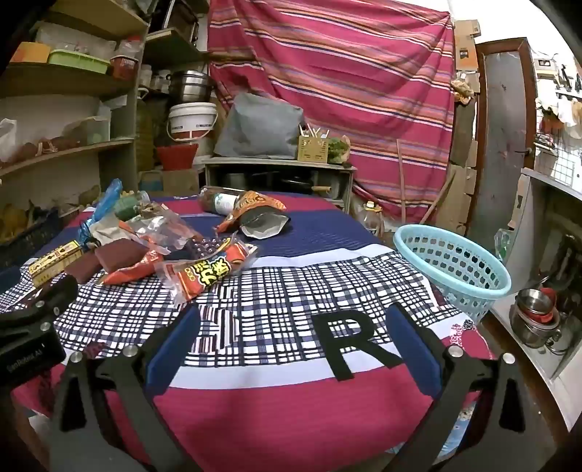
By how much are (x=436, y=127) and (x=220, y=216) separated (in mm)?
1790

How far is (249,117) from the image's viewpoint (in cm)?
104.1

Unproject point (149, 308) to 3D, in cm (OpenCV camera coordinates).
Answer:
(-15.4, 7.6, 19.9)

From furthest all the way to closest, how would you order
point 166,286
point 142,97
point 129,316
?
point 142,97, point 166,286, point 129,316

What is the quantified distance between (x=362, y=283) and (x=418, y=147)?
1675 mm

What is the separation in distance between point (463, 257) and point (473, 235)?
1492 mm

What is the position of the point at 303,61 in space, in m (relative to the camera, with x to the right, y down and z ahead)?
(0.074, -1.166, 1.134)

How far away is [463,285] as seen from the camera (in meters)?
0.23

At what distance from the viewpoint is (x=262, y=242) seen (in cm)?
35.9

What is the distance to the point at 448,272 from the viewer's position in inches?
17.05

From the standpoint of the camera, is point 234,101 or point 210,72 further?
point 210,72

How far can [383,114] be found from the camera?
4.350 ft

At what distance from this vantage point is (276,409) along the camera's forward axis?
0.12 m

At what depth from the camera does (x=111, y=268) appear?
21.2 cm

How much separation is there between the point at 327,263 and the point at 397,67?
5.434 ft

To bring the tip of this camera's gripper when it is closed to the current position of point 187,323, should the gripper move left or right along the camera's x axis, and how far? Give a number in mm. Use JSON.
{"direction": "left", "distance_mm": 49}

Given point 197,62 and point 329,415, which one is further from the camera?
point 197,62

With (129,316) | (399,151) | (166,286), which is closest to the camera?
(129,316)

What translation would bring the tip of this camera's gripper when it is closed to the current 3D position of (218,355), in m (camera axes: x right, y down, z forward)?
(-0.063, 0.062, 0.033)

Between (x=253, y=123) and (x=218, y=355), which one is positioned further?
(x=253, y=123)

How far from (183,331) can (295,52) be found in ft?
5.31

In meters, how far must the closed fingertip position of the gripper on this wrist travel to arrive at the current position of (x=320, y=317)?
0.10

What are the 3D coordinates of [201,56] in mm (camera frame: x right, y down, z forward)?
(-609, -1223, 1040)

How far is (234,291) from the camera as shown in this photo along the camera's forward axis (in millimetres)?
243

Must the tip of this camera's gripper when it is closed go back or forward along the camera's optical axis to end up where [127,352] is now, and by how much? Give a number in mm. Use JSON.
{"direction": "back", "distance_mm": 70}

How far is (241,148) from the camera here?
1.16 metres

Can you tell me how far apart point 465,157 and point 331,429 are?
2087mm
